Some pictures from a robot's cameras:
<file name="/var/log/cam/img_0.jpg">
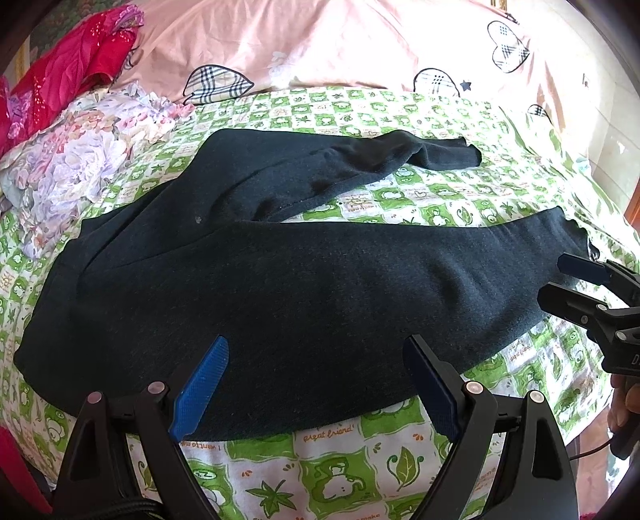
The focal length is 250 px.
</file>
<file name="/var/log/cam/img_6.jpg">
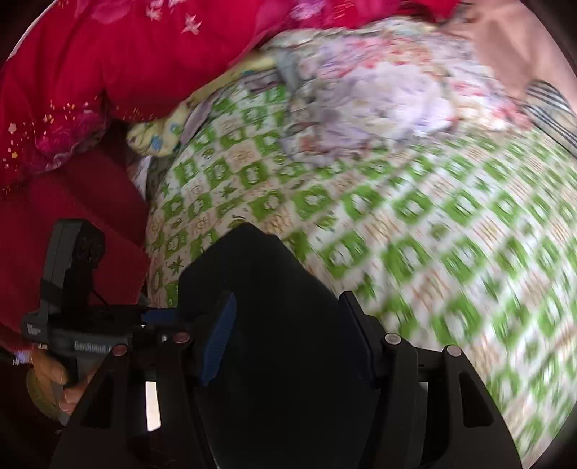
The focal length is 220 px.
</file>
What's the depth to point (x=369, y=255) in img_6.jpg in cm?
19.2 cm.

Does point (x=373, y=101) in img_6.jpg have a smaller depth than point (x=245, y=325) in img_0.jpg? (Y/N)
N.

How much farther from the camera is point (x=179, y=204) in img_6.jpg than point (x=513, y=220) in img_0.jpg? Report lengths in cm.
8.0 cm.

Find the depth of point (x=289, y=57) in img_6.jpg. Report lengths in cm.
24.8 cm.

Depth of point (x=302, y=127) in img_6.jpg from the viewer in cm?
30.7 cm.

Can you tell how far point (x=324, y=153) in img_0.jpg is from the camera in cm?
31.5 cm.

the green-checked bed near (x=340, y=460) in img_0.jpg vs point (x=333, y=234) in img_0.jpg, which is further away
Point (x=333, y=234) in img_0.jpg.

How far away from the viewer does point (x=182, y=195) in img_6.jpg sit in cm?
32.1 cm.

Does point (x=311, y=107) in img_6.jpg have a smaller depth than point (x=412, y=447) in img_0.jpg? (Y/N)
N.

